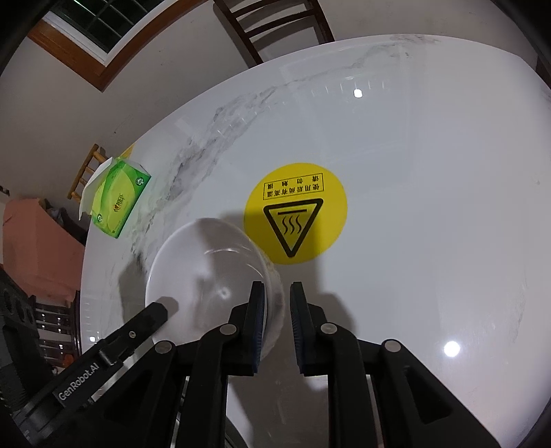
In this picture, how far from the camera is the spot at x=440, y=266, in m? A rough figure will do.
0.12 m.
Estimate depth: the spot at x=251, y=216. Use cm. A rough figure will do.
21 cm.
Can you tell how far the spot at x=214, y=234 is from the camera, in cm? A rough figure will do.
16 cm, roughly.
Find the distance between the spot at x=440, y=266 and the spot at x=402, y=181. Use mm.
Straight line: 77 mm.
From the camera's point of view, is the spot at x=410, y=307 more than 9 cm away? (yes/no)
yes
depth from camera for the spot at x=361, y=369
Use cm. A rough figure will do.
It's roughly 5 cm from the lens.
